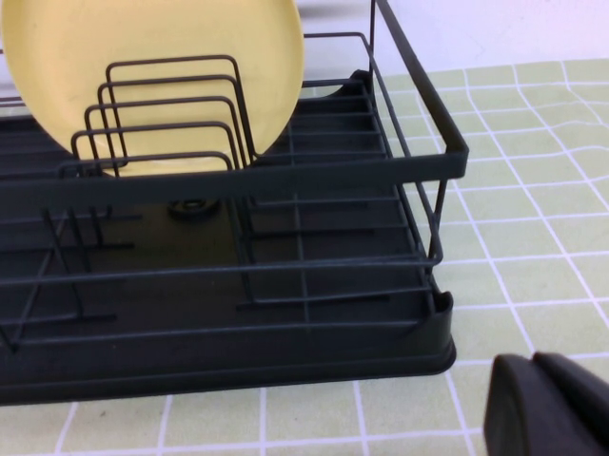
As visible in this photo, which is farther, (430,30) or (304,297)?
(430,30)

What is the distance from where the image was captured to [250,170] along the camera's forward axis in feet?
0.821

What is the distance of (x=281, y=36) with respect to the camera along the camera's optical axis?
0.414m

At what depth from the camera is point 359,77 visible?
575 millimetres

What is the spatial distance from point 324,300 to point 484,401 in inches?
4.33

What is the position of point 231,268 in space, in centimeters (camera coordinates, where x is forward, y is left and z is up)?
(28.6, 3.5, -1.4)

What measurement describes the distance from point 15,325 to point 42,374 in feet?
0.156

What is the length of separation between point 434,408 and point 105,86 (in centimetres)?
30.6

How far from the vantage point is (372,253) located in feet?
1.334

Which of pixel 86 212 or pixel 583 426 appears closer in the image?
pixel 583 426

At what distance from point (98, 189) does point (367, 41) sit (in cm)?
42.6

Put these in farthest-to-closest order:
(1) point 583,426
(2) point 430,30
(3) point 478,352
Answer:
(2) point 430,30, (3) point 478,352, (1) point 583,426

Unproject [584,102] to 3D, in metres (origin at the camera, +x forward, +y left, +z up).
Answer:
(0.590, -0.286, 0.141)

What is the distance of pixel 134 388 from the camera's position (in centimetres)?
33.3

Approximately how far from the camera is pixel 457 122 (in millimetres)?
575

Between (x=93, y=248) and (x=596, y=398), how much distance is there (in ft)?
1.245

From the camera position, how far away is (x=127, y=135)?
16.92 inches

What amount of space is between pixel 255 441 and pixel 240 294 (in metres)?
0.100

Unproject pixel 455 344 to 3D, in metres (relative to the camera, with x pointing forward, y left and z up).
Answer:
(0.353, -0.093, -0.063)

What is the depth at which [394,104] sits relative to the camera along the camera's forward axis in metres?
0.613

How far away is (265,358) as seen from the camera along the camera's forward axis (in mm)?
329

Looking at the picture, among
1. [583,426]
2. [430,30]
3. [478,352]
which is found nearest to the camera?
[583,426]

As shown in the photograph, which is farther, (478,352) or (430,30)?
(430,30)
